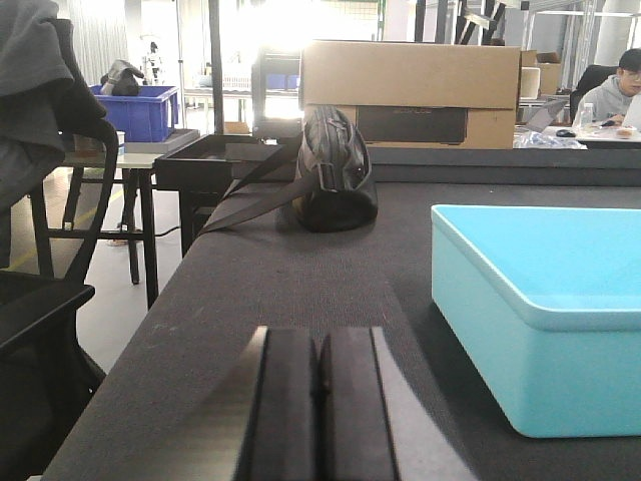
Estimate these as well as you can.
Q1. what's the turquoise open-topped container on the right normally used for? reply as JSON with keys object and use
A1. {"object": "turquoise bin", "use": "holding and storing loose items"}

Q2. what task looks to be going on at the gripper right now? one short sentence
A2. No task is clearly under way, as the gripper isn't holding anything over the table.

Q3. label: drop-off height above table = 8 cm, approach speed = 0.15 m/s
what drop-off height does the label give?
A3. The drop-off height is 8 cm above the table.

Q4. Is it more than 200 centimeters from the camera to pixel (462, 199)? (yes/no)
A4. No

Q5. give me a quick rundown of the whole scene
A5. It's an indoor workspace with a dark table in front, carrying a black strapped bag and a turquoise container. A big cardboard box stands behind the bag, and a chair with grey fabric over it is at the left. Further back there are more tables, a blue bin and a person sitting at the right.

